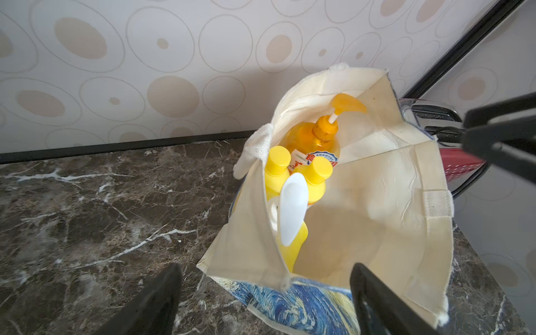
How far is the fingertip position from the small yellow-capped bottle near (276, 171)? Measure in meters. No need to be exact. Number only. 0.14
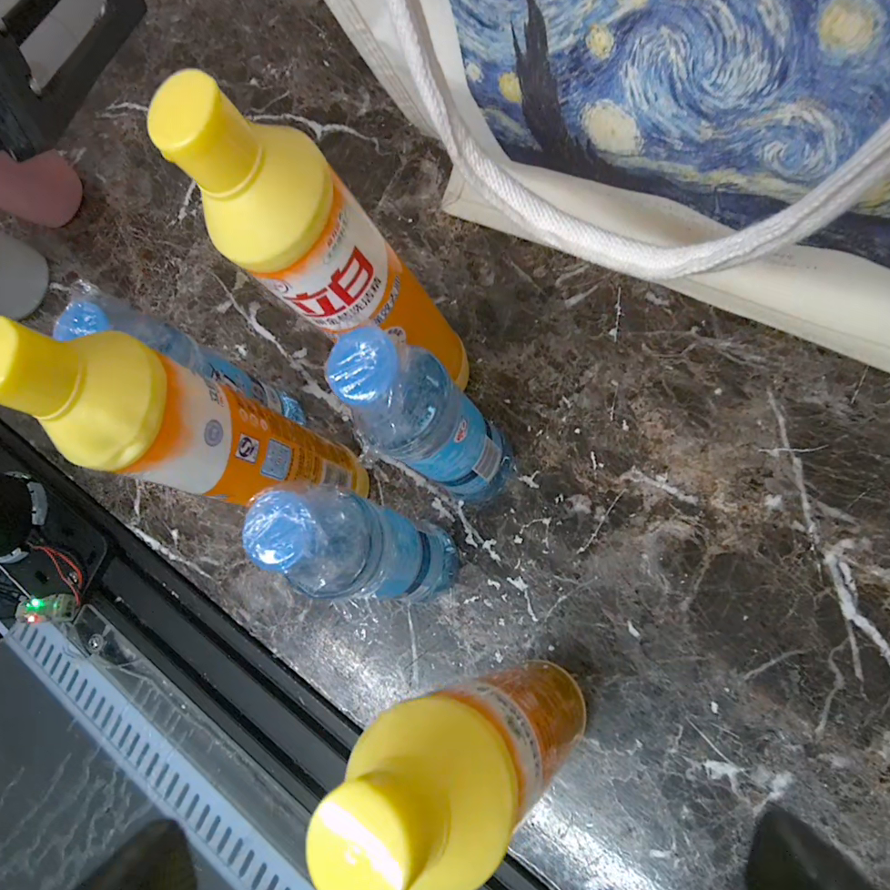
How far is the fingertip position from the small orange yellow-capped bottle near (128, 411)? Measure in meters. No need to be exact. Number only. 0.21
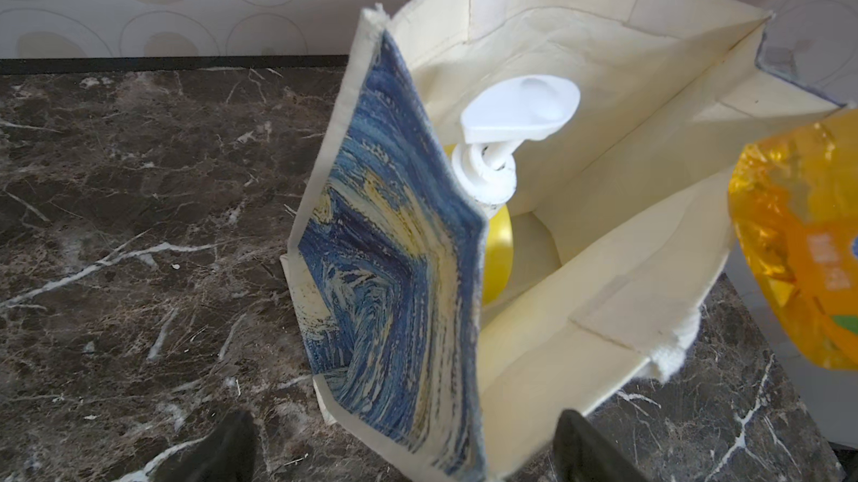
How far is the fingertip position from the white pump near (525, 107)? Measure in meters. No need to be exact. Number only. 0.11
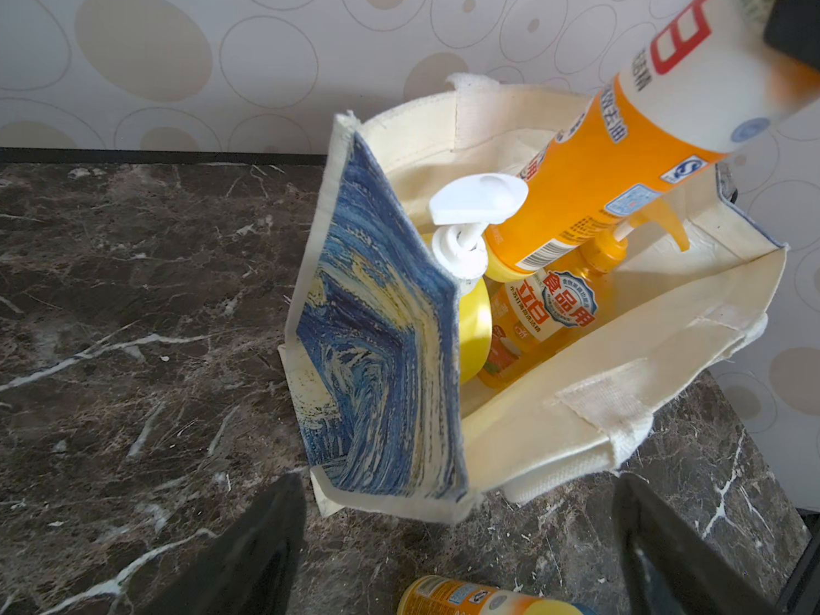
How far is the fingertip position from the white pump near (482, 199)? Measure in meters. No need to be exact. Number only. 0.11
